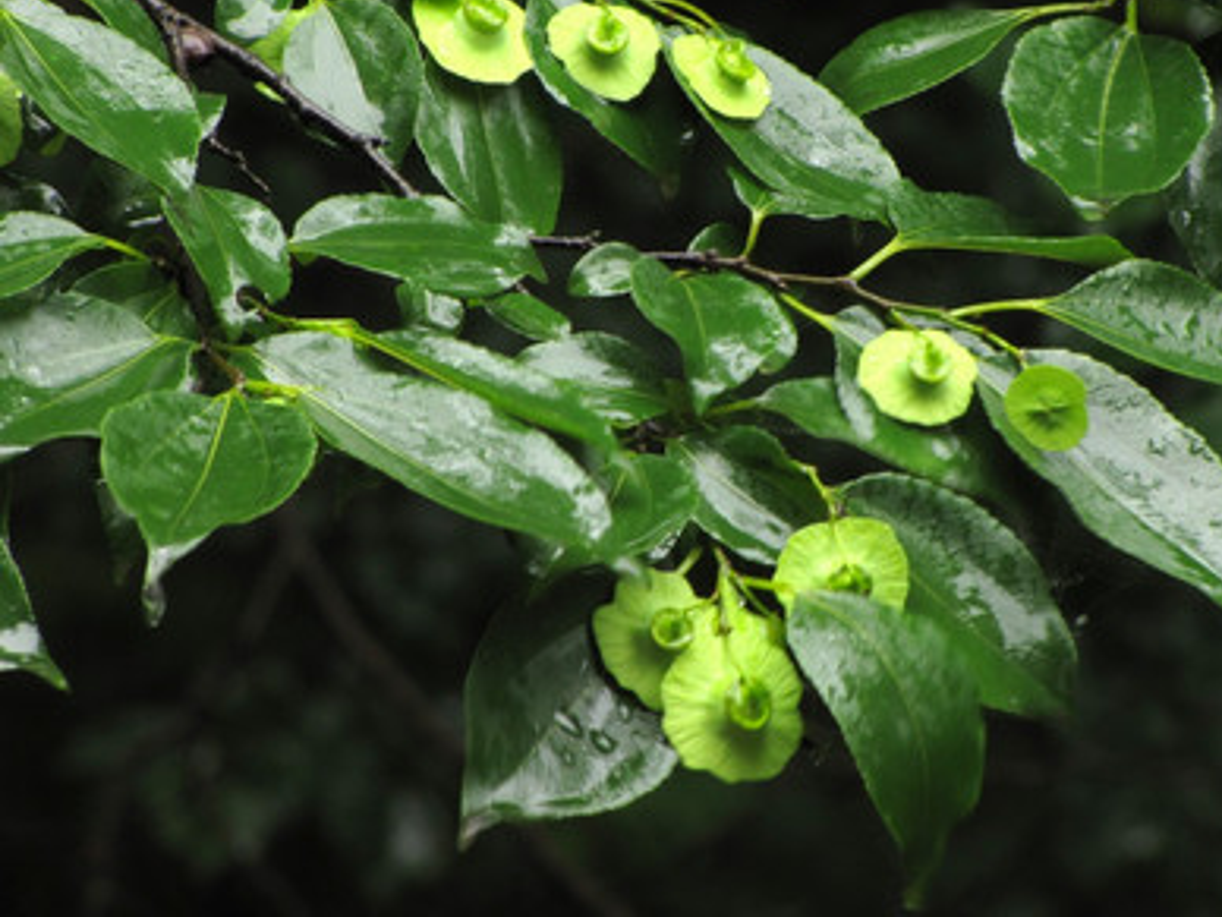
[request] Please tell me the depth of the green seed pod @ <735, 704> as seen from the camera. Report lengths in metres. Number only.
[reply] 0.425
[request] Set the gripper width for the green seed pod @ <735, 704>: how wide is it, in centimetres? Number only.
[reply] 2.3
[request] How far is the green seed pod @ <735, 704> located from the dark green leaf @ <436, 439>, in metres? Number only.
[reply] 0.069
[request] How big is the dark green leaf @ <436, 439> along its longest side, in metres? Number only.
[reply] 0.062
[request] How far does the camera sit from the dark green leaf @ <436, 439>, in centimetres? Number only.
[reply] 40.3
